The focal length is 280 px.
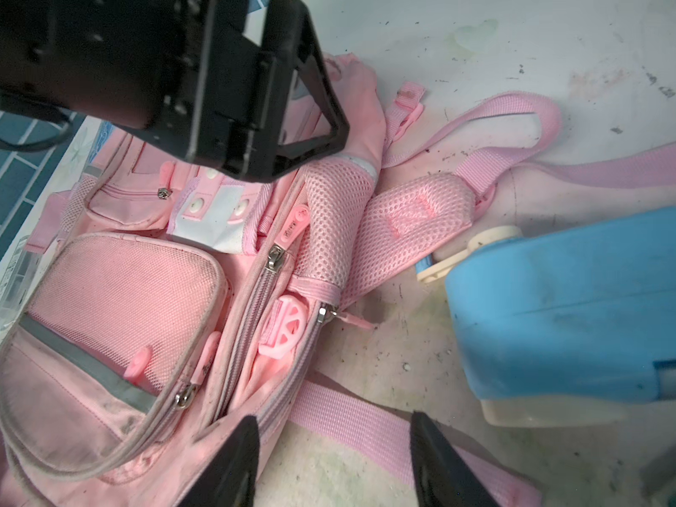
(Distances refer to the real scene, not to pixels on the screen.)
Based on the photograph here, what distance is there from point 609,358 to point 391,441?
108 mm

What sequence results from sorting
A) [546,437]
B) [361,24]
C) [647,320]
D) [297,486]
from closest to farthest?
[647,320], [546,437], [297,486], [361,24]

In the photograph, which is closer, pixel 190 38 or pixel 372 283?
pixel 190 38

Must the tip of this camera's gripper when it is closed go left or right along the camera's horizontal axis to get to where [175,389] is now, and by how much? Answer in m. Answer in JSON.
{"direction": "left", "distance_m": 0.091}

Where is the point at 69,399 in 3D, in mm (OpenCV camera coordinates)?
(-187, 95, 189)

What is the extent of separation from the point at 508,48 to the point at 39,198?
0.763 meters

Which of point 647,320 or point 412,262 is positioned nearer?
point 647,320

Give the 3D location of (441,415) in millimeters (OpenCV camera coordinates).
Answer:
(56, 83, 154)

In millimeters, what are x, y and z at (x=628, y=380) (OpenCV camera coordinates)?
(94, 39, 94)

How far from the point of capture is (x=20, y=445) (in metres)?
0.183

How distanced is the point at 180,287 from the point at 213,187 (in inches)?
2.97

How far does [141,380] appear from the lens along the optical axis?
17.9cm

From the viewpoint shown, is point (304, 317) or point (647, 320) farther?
point (304, 317)

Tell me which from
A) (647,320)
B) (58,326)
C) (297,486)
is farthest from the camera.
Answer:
(58,326)

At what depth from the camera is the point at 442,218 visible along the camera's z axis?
161 mm

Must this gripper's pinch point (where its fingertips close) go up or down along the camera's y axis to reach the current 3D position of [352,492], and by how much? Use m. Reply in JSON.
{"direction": "down", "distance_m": 0.071}

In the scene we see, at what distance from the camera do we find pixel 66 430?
0.179 metres

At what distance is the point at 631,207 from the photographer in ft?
0.525

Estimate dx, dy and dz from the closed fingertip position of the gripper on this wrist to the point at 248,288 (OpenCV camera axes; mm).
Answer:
(-46, -35, 65)

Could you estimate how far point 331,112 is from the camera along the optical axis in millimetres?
158

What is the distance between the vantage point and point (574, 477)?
0.415 feet

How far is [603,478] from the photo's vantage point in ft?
0.405

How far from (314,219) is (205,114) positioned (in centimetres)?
7.1

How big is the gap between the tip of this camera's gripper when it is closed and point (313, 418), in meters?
0.097

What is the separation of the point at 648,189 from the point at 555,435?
0.436 ft

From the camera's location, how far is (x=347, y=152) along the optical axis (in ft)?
0.597

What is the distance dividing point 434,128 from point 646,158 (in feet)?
0.401
